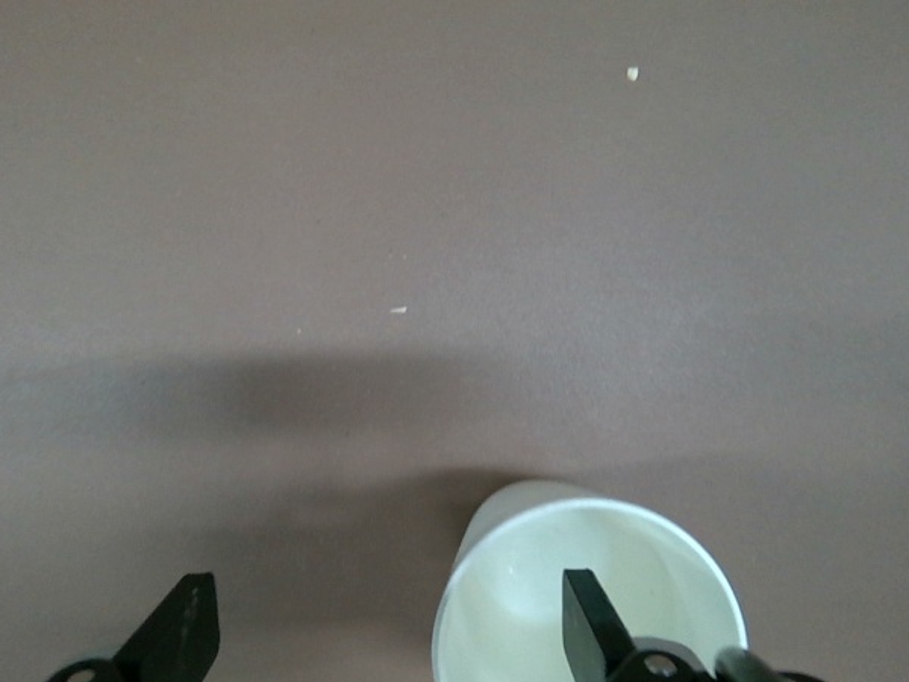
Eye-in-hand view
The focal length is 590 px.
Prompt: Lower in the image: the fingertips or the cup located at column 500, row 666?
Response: The cup located at column 500, row 666 is lower in the image.

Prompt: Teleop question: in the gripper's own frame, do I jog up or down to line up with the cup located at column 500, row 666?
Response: The gripper should go down.

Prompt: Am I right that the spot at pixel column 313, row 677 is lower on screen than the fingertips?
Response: Yes.

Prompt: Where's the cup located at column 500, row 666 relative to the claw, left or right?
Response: From what I can see, right.

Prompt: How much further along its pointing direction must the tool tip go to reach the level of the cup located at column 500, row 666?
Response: The cup located at column 500, row 666: 2.1 centimeters.

